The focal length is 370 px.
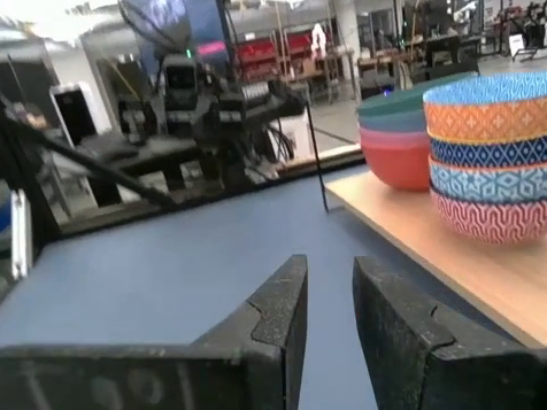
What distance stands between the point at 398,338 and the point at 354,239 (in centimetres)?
43.6

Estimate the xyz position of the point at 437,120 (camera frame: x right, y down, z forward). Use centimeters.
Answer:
(13.8, -7.2, 30.5)

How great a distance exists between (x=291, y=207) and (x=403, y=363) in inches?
23.32

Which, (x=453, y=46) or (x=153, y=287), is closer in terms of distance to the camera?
(x=153, y=287)

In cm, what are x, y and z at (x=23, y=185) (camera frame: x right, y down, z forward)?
(-44.2, -3.5, 68.2)

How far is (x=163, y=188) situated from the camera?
2.769 feet

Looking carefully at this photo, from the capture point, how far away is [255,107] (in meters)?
0.819

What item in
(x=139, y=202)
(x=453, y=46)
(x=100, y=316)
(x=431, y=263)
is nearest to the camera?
(x=431, y=263)

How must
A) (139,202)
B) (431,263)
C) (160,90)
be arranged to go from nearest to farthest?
1. (431,263)
2. (160,90)
3. (139,202)

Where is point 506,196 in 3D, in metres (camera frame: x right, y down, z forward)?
(0.183, -0.006, 0.281)

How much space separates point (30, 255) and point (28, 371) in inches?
28.29

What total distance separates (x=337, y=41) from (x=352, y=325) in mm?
5004

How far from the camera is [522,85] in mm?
326

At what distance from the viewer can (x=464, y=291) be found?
29.1cm

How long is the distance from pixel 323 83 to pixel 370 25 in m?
0.929

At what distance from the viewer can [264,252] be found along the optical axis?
0.521 metres

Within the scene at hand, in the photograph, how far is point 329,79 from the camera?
4.901m

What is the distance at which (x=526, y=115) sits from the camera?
252 mm

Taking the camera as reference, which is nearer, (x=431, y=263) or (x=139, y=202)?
(x=431, y=263)

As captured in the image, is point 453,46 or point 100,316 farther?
point 453,46

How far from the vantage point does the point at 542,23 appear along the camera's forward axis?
4.667 metres

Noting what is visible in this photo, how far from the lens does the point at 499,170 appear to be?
0.276 m

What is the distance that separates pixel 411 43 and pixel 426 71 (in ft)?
1.933
